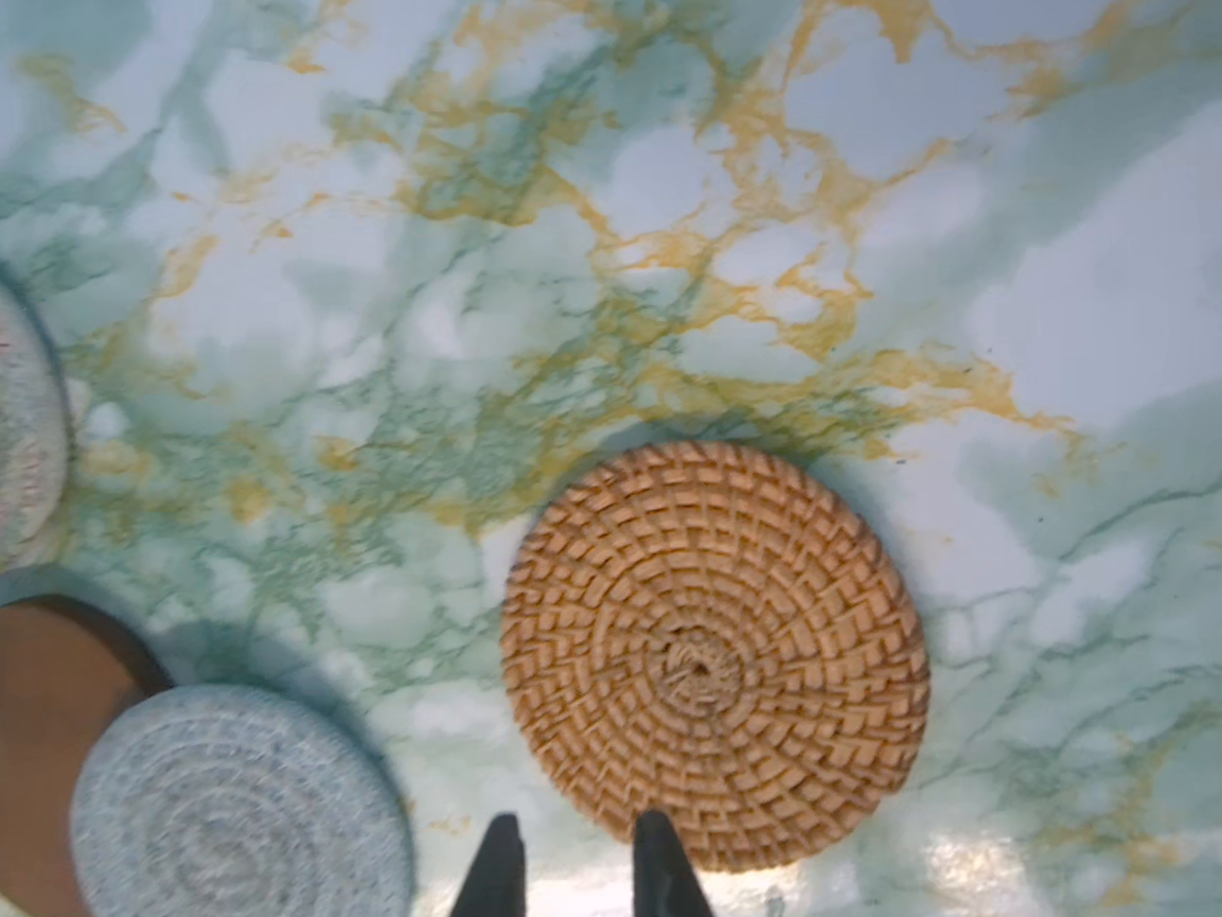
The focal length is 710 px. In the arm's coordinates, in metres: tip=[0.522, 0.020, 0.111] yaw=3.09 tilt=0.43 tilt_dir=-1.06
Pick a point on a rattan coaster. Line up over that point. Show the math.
Rattan coaster: at (711, 624)
Where the gripper would land: (641, 628)
Gap right in the picture ≈ 0.017 m
Gap up in the picture ≈ 0.002 m
Picture right, in the arm's axes = (cos(yaw), sin(yaw)) = (cos(3.09), sin(3.09)) = (-0.999, 0.052)
Picture up, in the arm's axes = (-sin(yaw), cos(yaw)) = (-0.052, -0.999)
Move = gap right · picture right + gap up · picture up = 0.017 · (-0.999, 0.052) + 0.002 · (-0.052, -0.999) = (-0.017, -0.001) m
Target = tip + move = (0.522, 0.020) + (-0.017, -0.001) = (0.505, 0.019) m
Length of the move = √((-0.017)² + (-0.001)²) = 0.017 m
Lined up to begin with (within 0.02 m)? 0.017 < 0.02, so yes
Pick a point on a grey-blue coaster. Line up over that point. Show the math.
Grey-blue coaster: at (237, 823)
Where the gripper would land: (641, 628)
Gap right in the picture ≈ -0.121 m
Gap up in the picture ≈ -0.067 m
Picture right, in the arm's axes = (cos(yaw), sin(yaw)) = (cos(3.09), sin(3.09)) = (-0.999, 0.052)
Picture up, in the arm's axes = (-sin(yaw), cos(yaw)) = (-0.052, -0.999)
Move = gap right · picture right + gap up · picture up = -0.121 · (-0.999, 0.052) + (-0.067) · (-0.052, -0.999) = (0.124, 0.061) m
Target = tip + move = (0.522, 0.020) + (0.124, 0.061) = (0.646, 0.081) m
Length of the move = √(0.124² + 0.061²) = 0.138 m
Lined up to begin with (within 0.02 m)? 0.138 ≥ 0.02, so no
